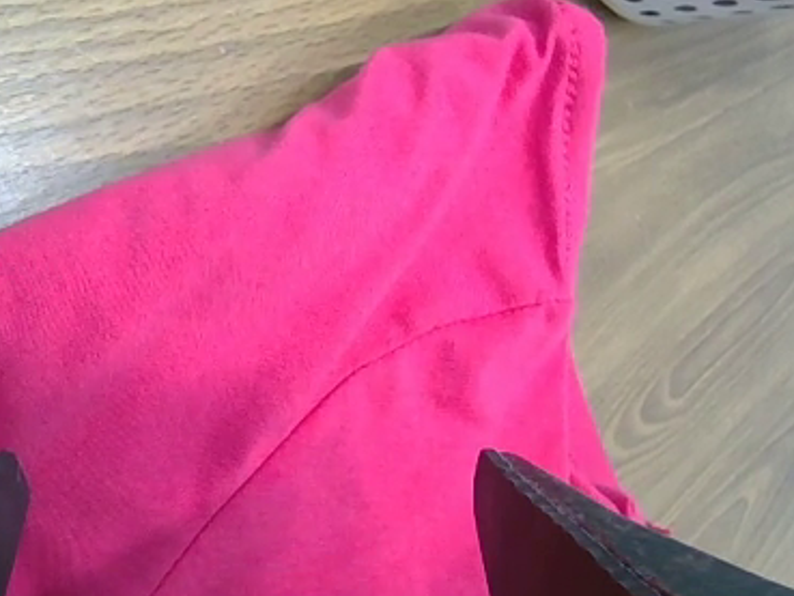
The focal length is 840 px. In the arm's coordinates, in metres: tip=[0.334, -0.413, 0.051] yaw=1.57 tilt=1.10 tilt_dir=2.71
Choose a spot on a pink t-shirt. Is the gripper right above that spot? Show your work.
Pink t-shirt: pixel (246, 360)
Spot straight below the gripper: (176, 465)
Error right in the image ≈ 0.015 m
Error up in the image ≈ 0.022 m
Image right, in the arm's axes = (cos(yaw), sin(yaw)) = (cos(1.57), sin(1.57)) = (0.001, 1.000)
Image up, in the arm's axes = (-sin(yaw), cos(yaw)) = (-1.000, 0.001)
Move = error right * image right + error up * image up = 0.015 * (0.001, 1.000) + 0.022 * (-1.000, 0.001) = (-0.022, 0.015) m
Target = tip + move = (0.334, -0.413) + (-0.022, 0.015) = (0.312, -0.398) m
Distance to move = sqrt((-0.022)^2 + 0.015^2) = 0.027 m
Lined up (within 0.02 m)? 0.027 >= 0.02, so no
